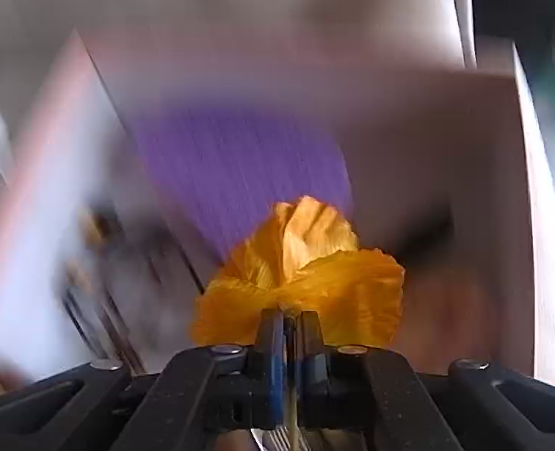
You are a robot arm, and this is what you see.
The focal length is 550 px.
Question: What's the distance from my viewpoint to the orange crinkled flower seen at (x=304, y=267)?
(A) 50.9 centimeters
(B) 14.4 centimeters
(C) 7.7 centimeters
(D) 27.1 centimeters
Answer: (B) 14.4 centimeters

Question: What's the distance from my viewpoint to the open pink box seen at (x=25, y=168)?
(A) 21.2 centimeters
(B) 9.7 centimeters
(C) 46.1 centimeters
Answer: (A) 21.2 centimeters

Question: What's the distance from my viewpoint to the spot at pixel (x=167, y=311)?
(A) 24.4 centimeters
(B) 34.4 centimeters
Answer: (A) 24.4 centimeters

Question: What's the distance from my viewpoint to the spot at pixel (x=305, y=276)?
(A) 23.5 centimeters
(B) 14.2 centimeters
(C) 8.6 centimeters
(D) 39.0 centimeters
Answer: (B) 14.2 centimeters

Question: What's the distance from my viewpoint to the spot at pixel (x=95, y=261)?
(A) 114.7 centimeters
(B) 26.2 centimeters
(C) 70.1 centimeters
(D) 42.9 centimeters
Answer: (B) 26.2 centimeters

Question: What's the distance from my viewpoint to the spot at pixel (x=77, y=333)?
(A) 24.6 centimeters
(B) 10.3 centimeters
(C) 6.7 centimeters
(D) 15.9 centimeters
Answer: (A) 24.6 centimeters

